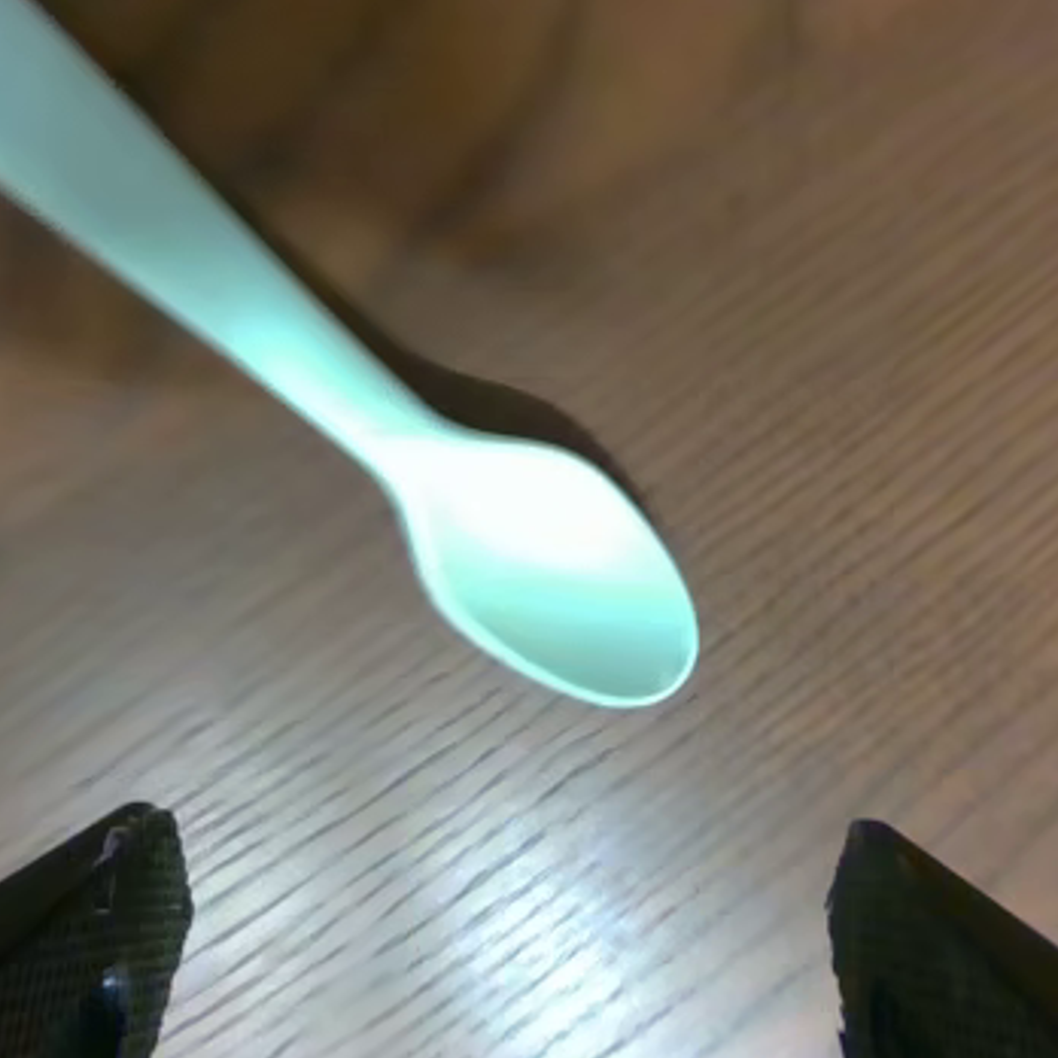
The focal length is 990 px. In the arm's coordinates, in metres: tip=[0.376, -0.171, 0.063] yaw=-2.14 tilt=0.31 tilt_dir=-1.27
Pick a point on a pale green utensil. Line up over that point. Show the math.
Pale green utensil: pixel (548, 573)
Spot straight below the gripper: (408, 661)
Offset right in the picture ~ 0.023 m
Offset up in the picture ~ 0.015 m
Picture right, in the arm's axes = (cos(yaw), sin(yaw)) = (cos(-2.14), sin(-2.14)) = (-0.539, -0.842)
Picture up, in the arm's axes = (-sin(yaw), cos(yaw)) = (0.842, -0.539)
Move = offset right * picture right + offset up * picture up = 0.023 * (-0.539, -0.842) + 0.015 * (0.842, -0.539) = (0.000, -0.027) m
Target = tip + move = (0.376, -0.171) + (0.000, -0.027) = (0.376, -0.198) m
Distance to move = sqrt(0.000**2 + (-0.027)**2) = 0.027 m
Lined up already (within 0.02 m)? 0.027 >= 0.02, so no
